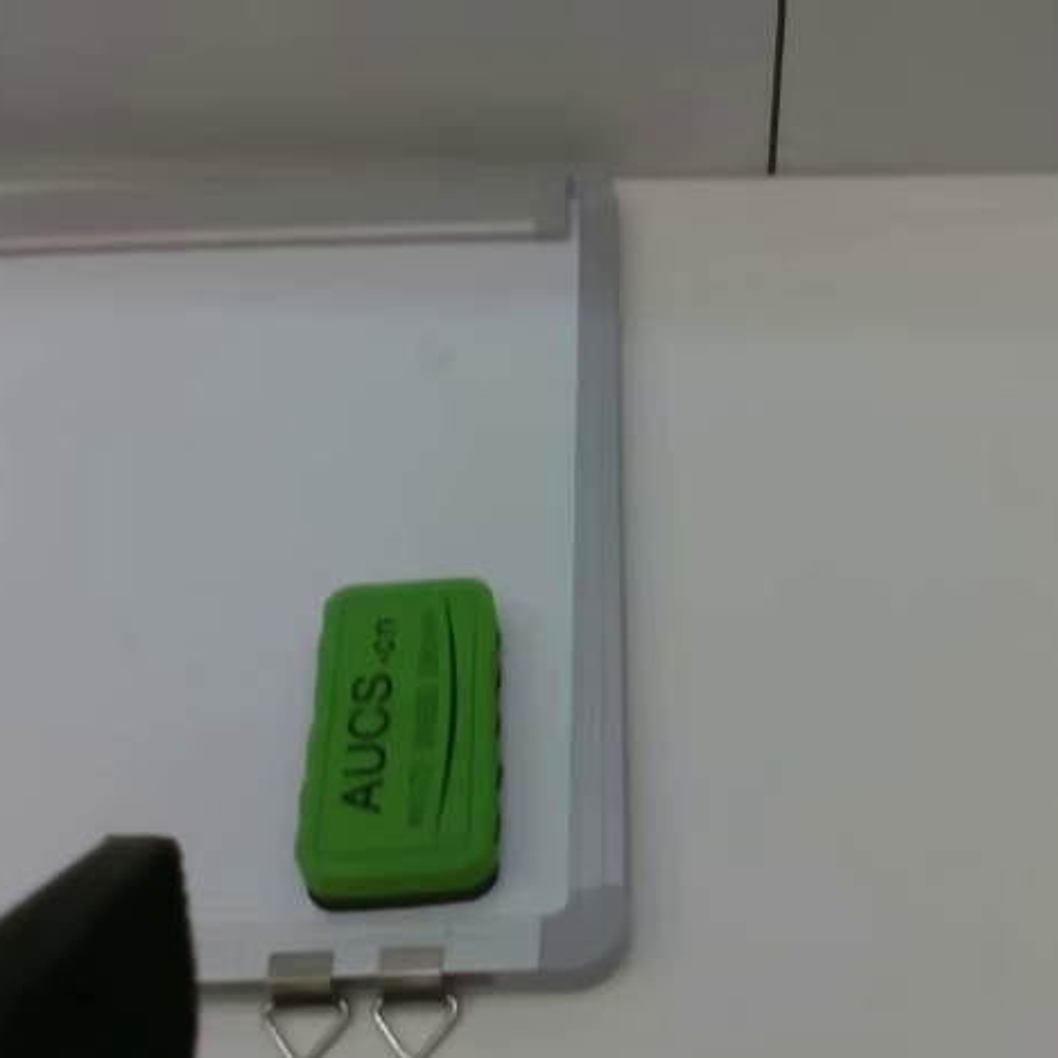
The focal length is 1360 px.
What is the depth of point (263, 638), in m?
0.472
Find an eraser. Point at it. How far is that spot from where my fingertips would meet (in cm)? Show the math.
Where the fingertips would meet: at (668, 900), depth ~ 12.0 cm
Eraser: at (399, 742), depth ~ 41.6 cm
Ahead = object depth - fingertip depth = 41.6 - 12.0 = 29.6 cm
Right of the fingertips ~ -7.1 cm
Down from the fingertips ~ 2.8 cm
Straight-line distance = sqrt(ahead**2 + right**2 + down**2) = sqrt(29.6**2 + (-7.1)**2 + 2.8**2) = 30.6 cm
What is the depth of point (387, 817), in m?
0.398
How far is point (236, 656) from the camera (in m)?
0.468
